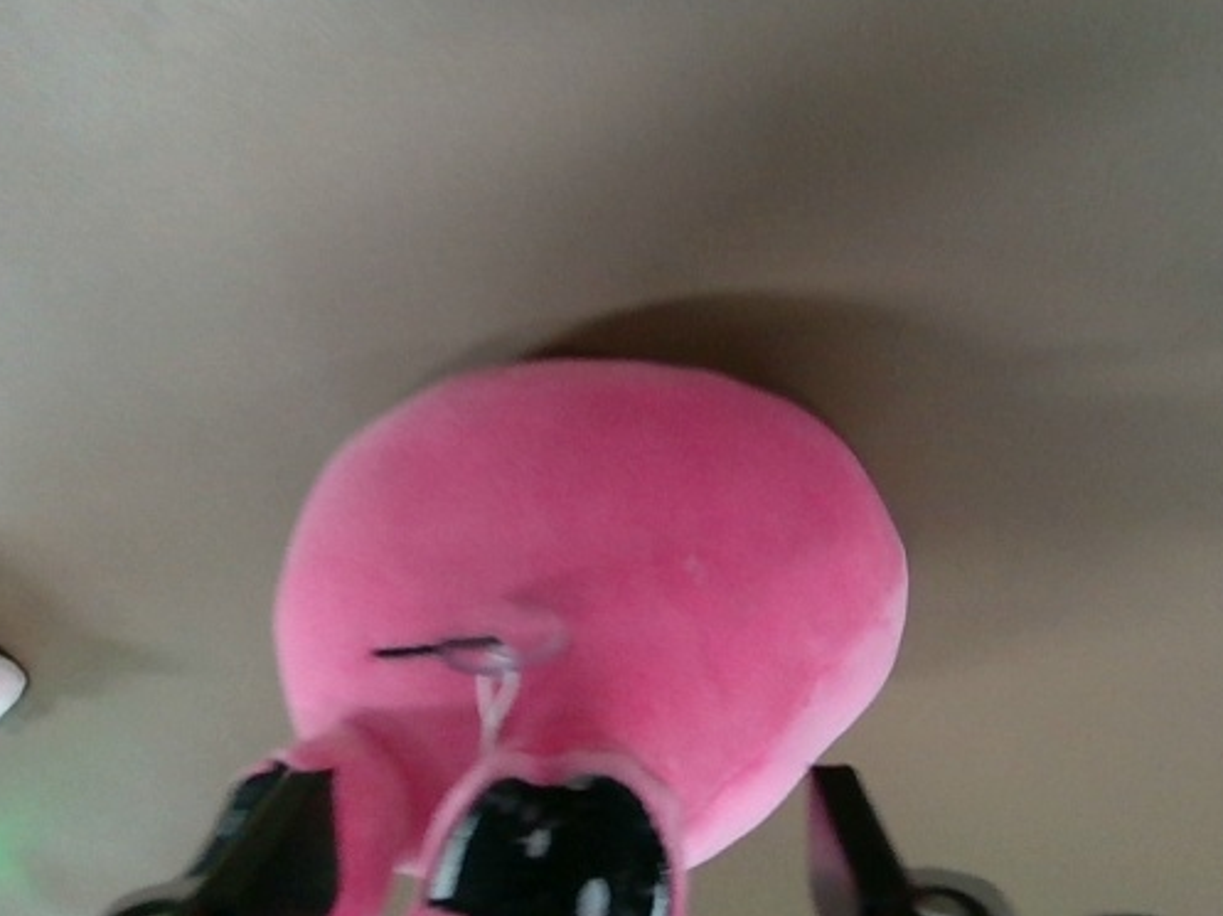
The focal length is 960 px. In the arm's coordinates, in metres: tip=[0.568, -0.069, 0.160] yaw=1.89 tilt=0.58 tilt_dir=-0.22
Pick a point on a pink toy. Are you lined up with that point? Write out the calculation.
Pink toy: at (594, 594)
Going straight down, the gripper lands at: (669, 576)
Error right in the picture: about -0.015 m
Error up in the picture: about -0.003 m
Picture right, in the arm's axes = (cos(yaw), sin(yaw)) = (cos(1.89), sin(1.89)) = (-0.314, 0.949)
Picture up, in the arm's axes = (-sin(yaw), cos(yaw)) = (-0.949, -0.314)
Move = error right * picture right + error up * picture up = -0.015 * (-0.314, 0.949) + (-0.003) * (-0.949, -0.314) = (0.008, -0.013) m
New position = tip + move = (0.568, -0.069) + (0.008, -0.013) = (0.576, -0.082) m
Length of the move = sqrt(0.008^2 + (-0.013)^2) = 0.015 m
Lined up (within 0.02 m)? 0.015 < 0.02, so yes
